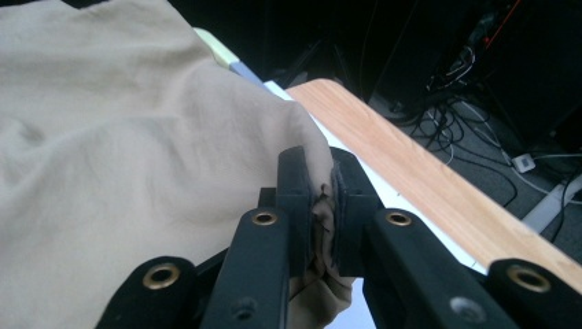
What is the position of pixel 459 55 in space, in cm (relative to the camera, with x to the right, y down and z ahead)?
(83.5, -54.0, 146.9)

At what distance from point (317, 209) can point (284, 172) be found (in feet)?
0.05

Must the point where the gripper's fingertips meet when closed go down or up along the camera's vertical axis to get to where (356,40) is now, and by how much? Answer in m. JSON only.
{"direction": "up", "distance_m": 0.506}

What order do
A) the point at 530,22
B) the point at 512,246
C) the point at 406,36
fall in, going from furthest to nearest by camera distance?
the point at 530,22 > the point at 406,36 > the point at 512,246

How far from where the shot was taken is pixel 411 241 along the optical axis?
0.208ft

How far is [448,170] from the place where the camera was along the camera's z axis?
0.33 metres

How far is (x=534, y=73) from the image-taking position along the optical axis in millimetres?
1242

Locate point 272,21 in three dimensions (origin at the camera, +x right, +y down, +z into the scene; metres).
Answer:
(-0.069, -0.549, 1.141)

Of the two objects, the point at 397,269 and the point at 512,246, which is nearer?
the point at 397,269

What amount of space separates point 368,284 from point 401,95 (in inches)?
55.45

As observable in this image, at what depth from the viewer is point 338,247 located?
8.2 centimetres

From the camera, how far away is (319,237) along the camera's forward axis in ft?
0.29

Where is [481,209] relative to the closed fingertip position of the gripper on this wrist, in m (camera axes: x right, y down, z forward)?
(0.179, 0.038, 0.180)

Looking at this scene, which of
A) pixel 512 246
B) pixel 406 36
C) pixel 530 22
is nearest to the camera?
pixel 512 246

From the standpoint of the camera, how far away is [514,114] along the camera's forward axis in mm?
1355

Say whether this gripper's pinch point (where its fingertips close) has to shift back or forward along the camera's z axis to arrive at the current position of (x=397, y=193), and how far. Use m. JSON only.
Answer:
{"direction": "forward", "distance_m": 0.159}

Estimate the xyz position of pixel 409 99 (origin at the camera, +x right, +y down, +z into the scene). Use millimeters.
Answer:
(555, -303, 1387)

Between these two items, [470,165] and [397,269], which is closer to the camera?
[397,269]

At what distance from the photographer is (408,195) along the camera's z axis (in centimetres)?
28.7

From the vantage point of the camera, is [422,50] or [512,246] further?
[422,50]

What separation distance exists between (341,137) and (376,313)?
0.885 feet

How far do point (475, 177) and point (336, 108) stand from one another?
119.0 cm

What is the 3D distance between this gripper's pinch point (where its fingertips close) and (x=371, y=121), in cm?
27.4

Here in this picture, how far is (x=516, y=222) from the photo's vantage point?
0.29m

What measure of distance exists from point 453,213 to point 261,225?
0.885ft

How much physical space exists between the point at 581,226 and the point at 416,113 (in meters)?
0.77

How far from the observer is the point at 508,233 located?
0.909 ft
